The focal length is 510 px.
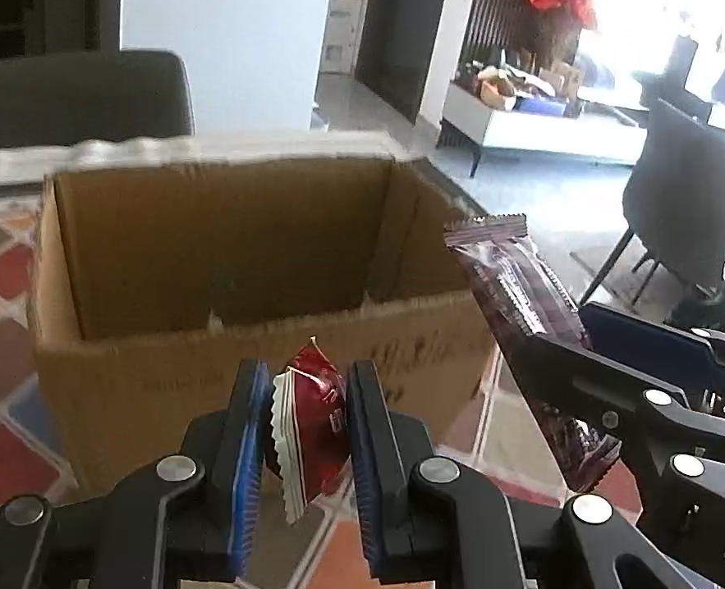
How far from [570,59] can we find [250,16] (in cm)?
210.2

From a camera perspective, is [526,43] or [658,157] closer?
[658,157]

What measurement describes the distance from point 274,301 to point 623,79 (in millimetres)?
3515

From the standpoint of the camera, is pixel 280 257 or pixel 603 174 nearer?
pixel 280 257

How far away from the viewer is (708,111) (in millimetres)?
2725

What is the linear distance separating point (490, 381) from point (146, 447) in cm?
28.4

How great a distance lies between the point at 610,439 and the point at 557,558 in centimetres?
7.3

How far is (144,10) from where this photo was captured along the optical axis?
108.1cm

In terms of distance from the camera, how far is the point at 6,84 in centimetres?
51.4

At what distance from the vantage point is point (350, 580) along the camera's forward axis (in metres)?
0.259

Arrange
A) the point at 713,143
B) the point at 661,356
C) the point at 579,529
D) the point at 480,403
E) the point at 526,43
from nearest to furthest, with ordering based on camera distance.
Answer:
the point at 579,529, the point at 661,356, the point at 480,403, the point at 713,143, the point at 526,43

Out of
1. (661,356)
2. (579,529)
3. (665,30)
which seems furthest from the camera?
(665,30)

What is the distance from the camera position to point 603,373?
125 mm

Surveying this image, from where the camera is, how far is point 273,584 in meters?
0.248

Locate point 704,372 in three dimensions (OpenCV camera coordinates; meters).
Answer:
(0.112, 0.028, 0.136)

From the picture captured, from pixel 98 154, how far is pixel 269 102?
38.11 inches

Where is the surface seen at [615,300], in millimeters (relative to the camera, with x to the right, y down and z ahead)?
(1036, 45, 1885)

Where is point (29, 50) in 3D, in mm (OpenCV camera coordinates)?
(-1047, -765, 1211)

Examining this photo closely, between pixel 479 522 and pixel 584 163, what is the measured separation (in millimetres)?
3372

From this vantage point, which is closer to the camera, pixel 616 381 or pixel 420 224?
pixel 616 381

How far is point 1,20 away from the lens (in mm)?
2089

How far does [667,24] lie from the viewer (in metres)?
2.726

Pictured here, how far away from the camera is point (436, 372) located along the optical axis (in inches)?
10.16
